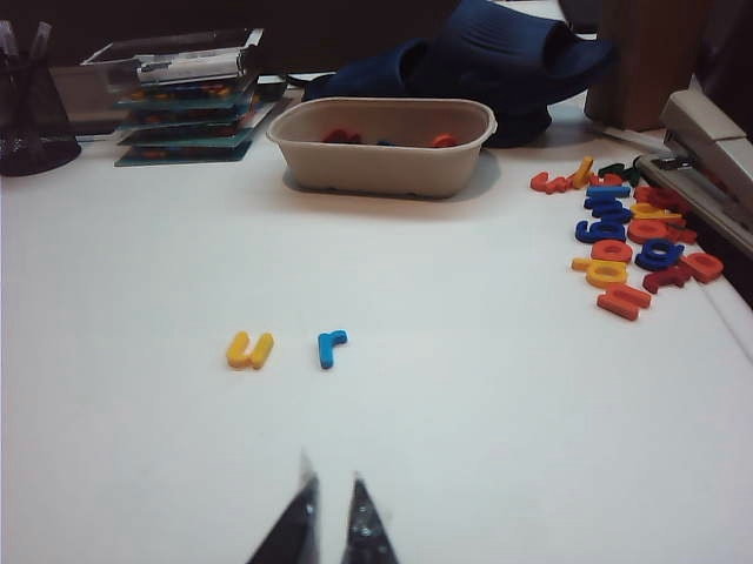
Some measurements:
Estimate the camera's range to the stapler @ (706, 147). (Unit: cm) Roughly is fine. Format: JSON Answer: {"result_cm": 37}
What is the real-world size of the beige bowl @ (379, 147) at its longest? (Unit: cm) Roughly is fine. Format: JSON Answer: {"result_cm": 16}
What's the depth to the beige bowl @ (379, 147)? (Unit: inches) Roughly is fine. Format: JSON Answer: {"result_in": 16}
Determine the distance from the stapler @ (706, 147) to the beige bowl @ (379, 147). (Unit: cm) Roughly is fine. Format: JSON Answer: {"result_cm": 23}
